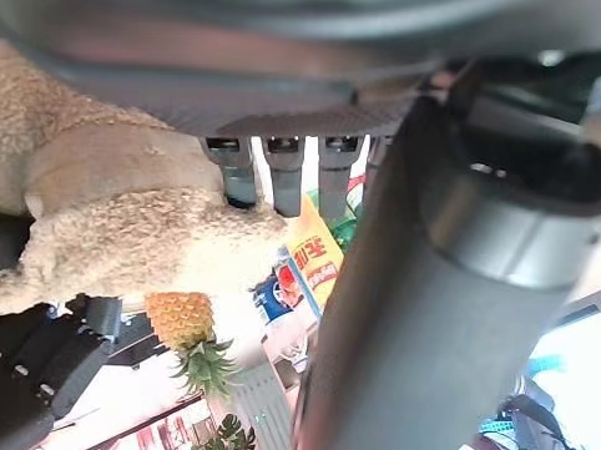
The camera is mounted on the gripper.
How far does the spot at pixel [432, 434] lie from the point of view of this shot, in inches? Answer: 3.1
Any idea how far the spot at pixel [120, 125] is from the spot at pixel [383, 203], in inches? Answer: 4.8
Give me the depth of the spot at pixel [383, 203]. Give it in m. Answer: 0.065
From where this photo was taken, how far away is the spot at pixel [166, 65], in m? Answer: 0.060
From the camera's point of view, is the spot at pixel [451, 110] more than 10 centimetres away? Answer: no
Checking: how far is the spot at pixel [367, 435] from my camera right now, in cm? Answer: 8.2
